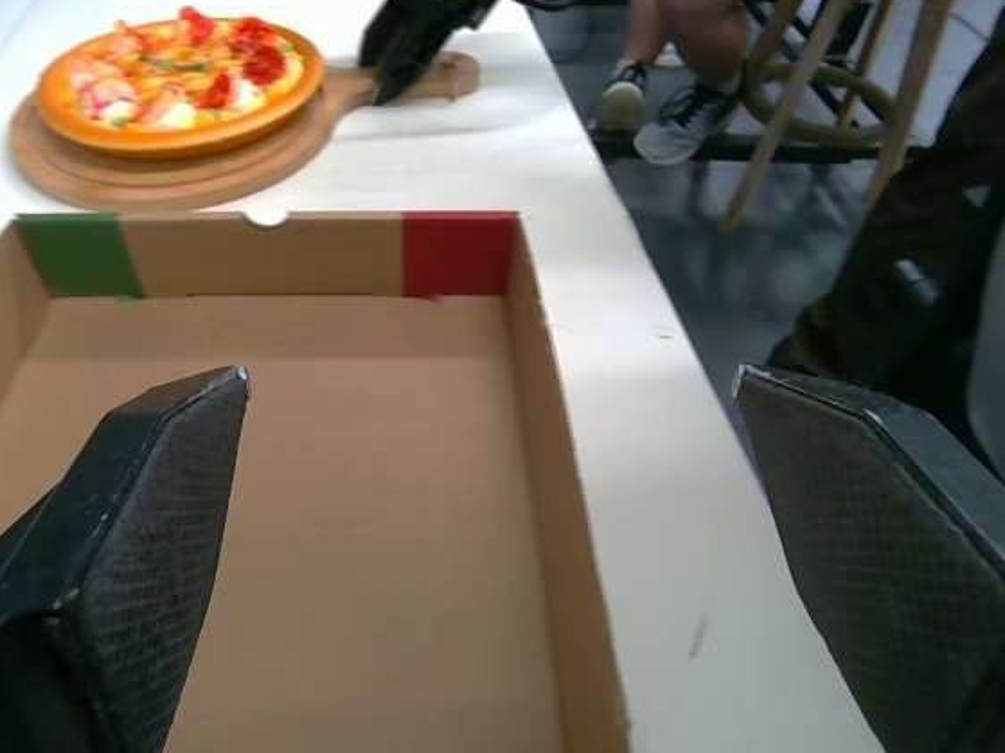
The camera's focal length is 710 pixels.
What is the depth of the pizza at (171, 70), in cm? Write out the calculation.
Real size ~ 13.4 cm
Endpoints: (68, 86), (299, 51)
Size in the image = sqrt((299 - 68)**2 + (86 - 51)**2) = 234 px
Depth = focal length * real size / size in the image = 710 * 13.4 / 234 = 40.7 cm
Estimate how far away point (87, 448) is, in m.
0.073
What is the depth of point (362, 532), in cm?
24.0
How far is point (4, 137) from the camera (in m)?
0.416
